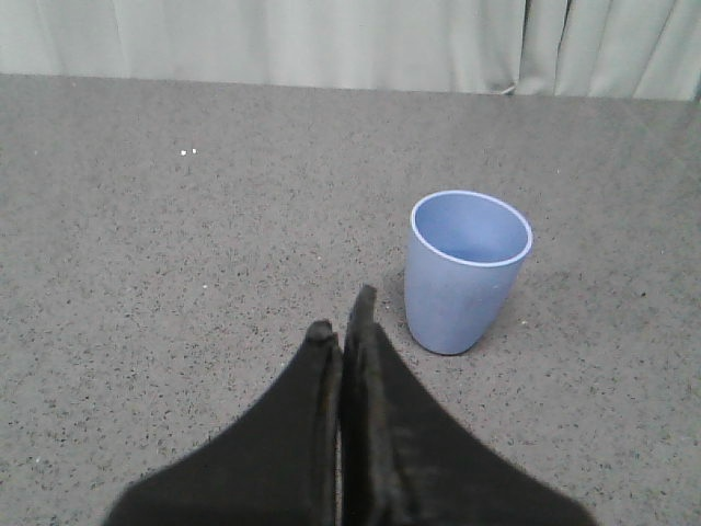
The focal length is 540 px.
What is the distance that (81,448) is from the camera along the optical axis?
330 mm

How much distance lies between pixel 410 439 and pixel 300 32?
0.690m

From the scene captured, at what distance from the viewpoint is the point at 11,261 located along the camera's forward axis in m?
0.445

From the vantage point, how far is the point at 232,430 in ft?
0.248

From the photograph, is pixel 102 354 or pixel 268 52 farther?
pixel 268 52

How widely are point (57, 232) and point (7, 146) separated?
0.172 metres

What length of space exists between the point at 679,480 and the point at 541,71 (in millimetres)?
562

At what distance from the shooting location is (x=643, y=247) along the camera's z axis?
0.516 metres

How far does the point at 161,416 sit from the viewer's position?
0.349m

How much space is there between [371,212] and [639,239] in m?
0.260

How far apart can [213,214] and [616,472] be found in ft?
1.254

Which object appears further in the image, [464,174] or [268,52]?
[268,52]

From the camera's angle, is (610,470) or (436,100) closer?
(610,470)

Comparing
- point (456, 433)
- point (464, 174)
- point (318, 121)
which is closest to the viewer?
point (456, 433)

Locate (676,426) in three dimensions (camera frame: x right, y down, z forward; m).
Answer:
(0.221, 0.128, 0.368)

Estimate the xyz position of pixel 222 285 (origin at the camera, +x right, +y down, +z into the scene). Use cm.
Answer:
(-10.5, 3.8, 44.0)

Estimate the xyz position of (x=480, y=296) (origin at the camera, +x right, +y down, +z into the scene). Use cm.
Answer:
(8.2, 3.7, 34.2)

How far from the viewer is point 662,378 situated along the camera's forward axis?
398 mm

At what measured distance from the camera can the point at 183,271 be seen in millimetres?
449

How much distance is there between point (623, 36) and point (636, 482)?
1.973ft

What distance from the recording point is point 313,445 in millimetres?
72

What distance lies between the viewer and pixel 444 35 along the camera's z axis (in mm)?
707

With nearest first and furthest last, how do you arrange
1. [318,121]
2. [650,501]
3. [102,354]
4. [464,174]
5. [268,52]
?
[650,501] < [102,354] < [464,174] < [318,121] < [268,52]
